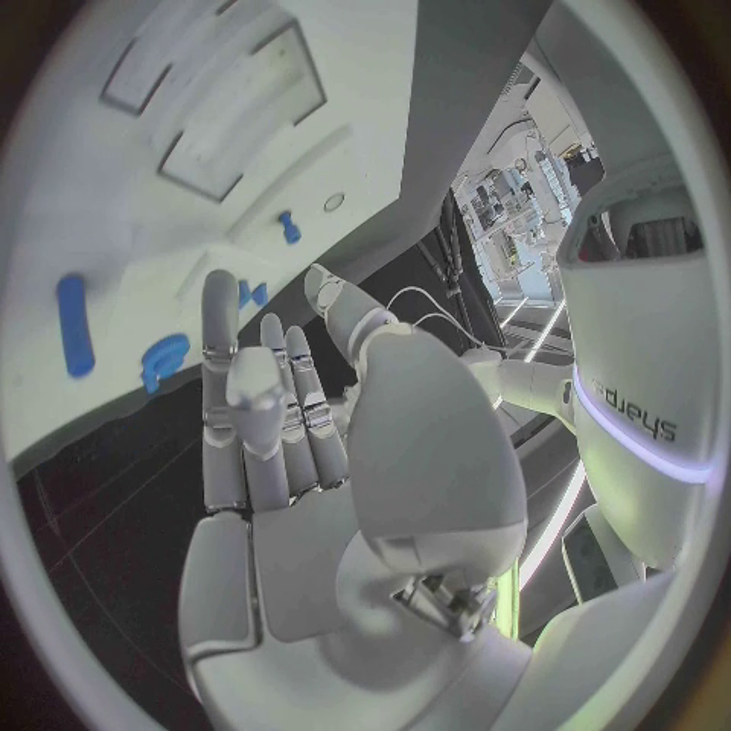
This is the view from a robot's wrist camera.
**Question:** am i right that the spot at pixel (309, 189) is further from camera than the spot at pixel (498, 188)
True or false?
**Answer:** False

**Question:** In this photo, does the spot at pixel (248, 227) lie less than 290 mm from the point the shot was taken from? True or false?
**Answer:** True

**Question:** Would you say the spot at pixel (475, 217) is behind the spot at pixel (405, 226), depth-wise, from the camera's view? True or false?
**Answer:** True

